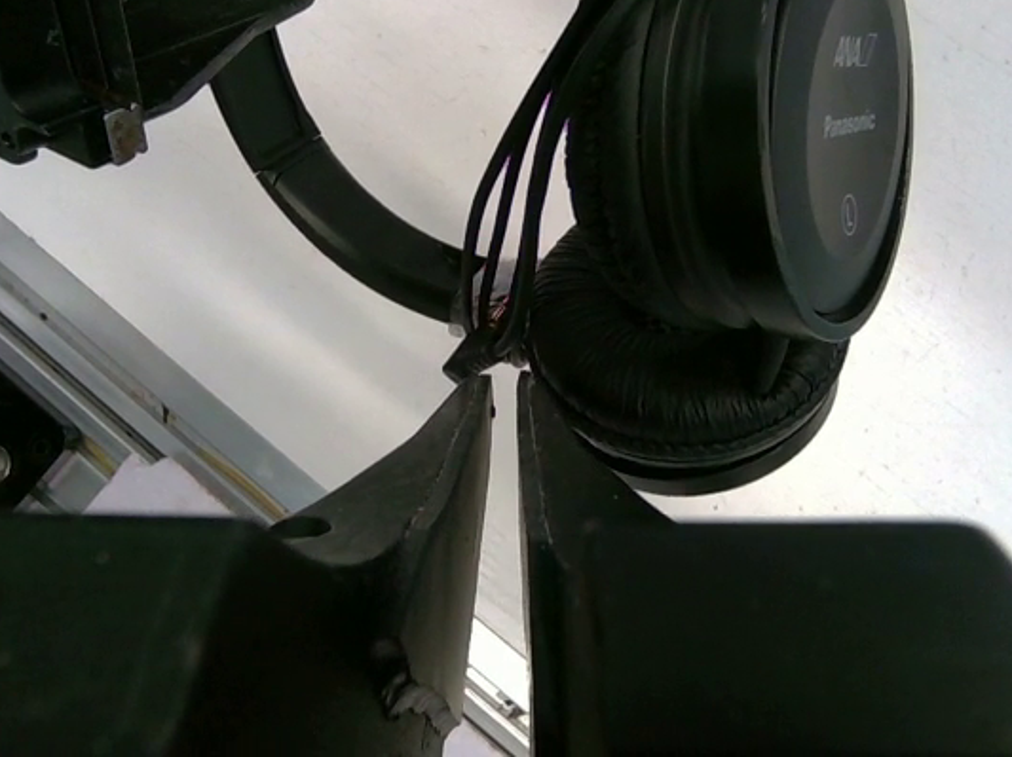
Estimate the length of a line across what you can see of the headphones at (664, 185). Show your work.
Actual size ≈ 12.3 cm
Edge pixels: (406, 306), (910, 70)
Apparent size = √((910 − 406)² + (306 − 70)²) = 557 px
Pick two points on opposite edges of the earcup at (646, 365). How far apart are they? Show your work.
Actual size ≈ 5.9 cm
Edge pixels: (531, 316), (799, 430)
Apparent size = √((799 − 531)² + (430 − 316)²) = 291 px
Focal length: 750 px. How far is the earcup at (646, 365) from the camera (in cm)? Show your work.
Distance = focal length × actual size ÷ apparent size = 750 × 5.9 ÷ 291 = 15.2 cm
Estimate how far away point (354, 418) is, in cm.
36.5
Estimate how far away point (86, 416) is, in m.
0.37
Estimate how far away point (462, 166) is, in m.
0.39
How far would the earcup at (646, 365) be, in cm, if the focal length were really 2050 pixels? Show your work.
Distance = focal length × actual size ÷ apparent size = 2050 × 5.9 ÷ 291 = 41.6 cm
